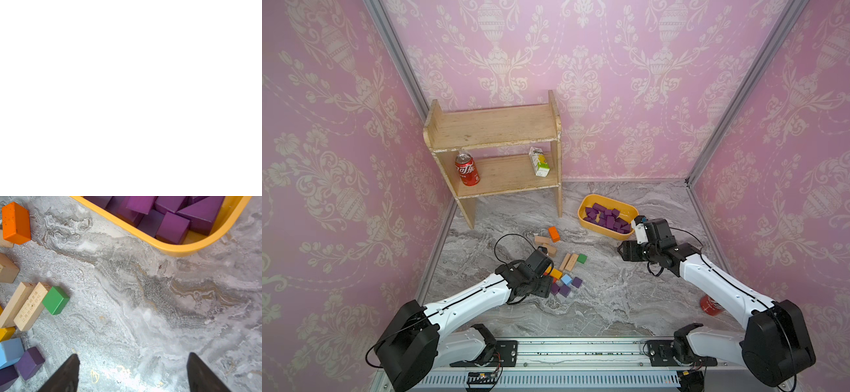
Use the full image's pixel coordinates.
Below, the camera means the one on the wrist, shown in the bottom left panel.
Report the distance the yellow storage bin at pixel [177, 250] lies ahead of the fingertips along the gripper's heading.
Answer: 66 mm
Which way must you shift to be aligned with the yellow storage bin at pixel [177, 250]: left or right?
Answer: right
